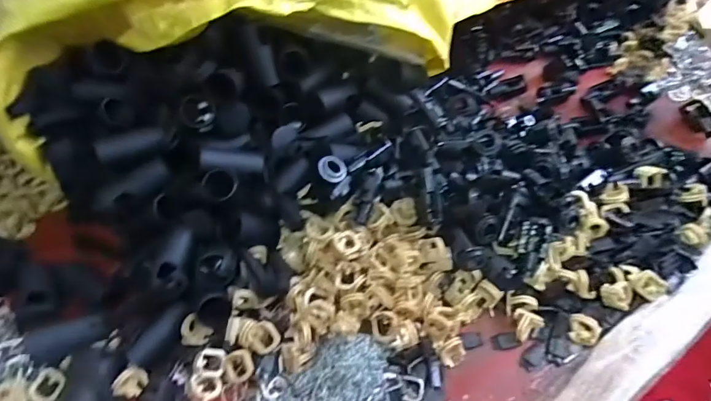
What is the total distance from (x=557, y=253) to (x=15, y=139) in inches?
19.77

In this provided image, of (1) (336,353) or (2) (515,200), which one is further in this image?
(2) (515,200)

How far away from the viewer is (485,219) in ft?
1.300

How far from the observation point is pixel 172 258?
0.371 meters

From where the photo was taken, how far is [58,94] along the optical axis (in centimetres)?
40.4

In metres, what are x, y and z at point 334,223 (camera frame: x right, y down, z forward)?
(-0.020, 0.022, 0.408)

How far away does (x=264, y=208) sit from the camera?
41.4 centimetres

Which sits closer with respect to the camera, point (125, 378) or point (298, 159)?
point (125, 378)

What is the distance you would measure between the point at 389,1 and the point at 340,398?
0.365 m

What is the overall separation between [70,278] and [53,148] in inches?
4.88

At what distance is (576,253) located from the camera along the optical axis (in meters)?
0.394

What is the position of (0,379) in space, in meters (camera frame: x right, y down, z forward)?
(-0.291, 0.146, 0.350)

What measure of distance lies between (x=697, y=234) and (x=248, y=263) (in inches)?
16.68

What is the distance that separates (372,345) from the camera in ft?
1.169

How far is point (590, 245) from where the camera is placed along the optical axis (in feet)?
1.312

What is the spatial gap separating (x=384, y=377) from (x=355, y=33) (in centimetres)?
33.1

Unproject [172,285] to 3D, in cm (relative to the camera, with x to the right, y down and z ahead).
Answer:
(-15.4, 7.1, 35.8)

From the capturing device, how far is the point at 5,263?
0.419m

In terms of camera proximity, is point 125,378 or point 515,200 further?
point 515,200

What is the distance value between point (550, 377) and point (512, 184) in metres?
0.173

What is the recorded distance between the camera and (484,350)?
1.217ft
